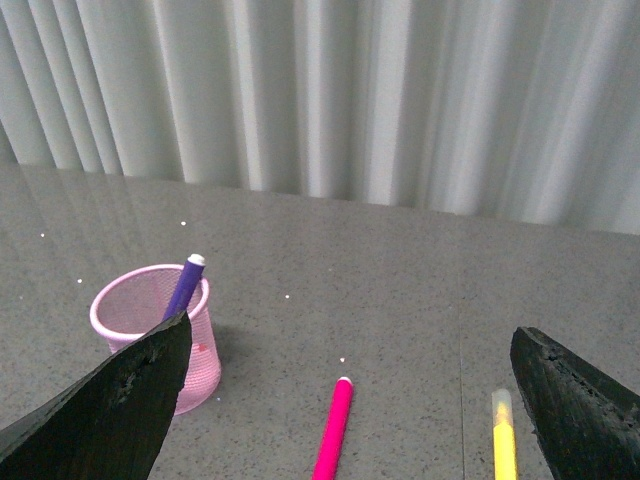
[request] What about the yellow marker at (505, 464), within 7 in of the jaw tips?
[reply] no
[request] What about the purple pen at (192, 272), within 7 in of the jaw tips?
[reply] no
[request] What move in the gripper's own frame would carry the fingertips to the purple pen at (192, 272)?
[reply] 4.2 in left, 4.0 in down and 7.0 in forward
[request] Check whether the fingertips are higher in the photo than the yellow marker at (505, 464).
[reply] yes
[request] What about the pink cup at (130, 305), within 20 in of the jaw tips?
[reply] yes
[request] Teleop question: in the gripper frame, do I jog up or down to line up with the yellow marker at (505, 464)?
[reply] down
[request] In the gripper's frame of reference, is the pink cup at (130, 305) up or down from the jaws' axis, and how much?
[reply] 5.7 in down
